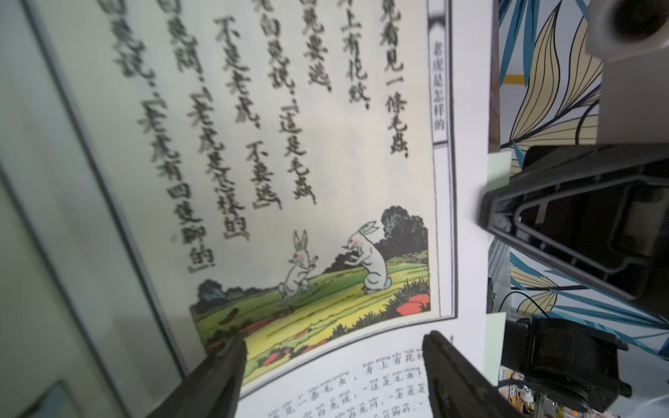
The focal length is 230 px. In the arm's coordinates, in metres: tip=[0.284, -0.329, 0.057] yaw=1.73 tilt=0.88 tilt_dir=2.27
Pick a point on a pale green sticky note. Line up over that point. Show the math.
Pale green sticky note: at (491, 362)
Going straight down, the gripper lands at: (320, 332)
Offset right in the picture ≈ 0.112 m
Offset up in the picture ≈ -0.048 m
Picture right, in the arm's axes = (cos(yaw), sin(yaw)) = (cos(1.73), sin(1.73)) = (-0.159, 0.987)
Picture up, in the arm's axes = (-sin(yaw), cos(yaw)) = (-0.987, -0.159)
Move = offset right * picture right + offset up * picture up = 0.112 * (-0.159, 0.987) + (-0.048) * (-0.987, -0.159) = (0.030, 0.118) m
New position = tip + move = (0.284, -0.329) + (0.030, 0.118) = (0.314, -0.211) m
Length of the move = sqrt(0.030^2 + 0.118^2) = 0.122 m
Lined up to begin with (within 0.02 m)? 0.122 >= 0.02, so no
